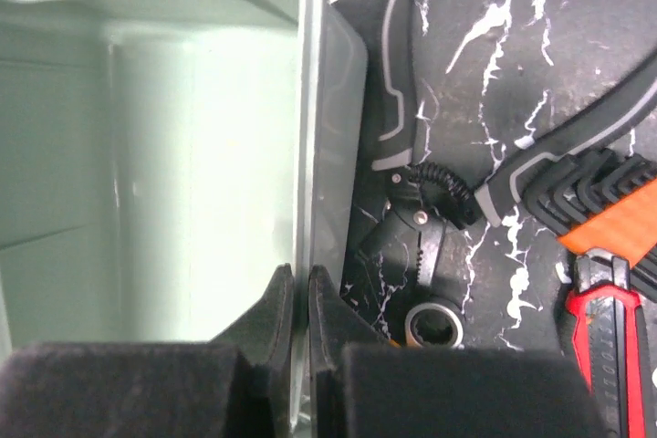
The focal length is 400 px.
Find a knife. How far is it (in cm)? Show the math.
Pixel: (620, 109)
Edge pixels: (582, 110), (608, 144)
Size in pixels = √((608 − 582)² + (144 − 110)²) = 43 px
Real size ≈ 1.8 cm
Distance = focal length × real size / size in pixels = 400 × 1.8 / 43 = 16.7 cm
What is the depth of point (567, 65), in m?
0.172
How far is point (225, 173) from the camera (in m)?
0.253
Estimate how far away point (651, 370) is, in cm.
18.9
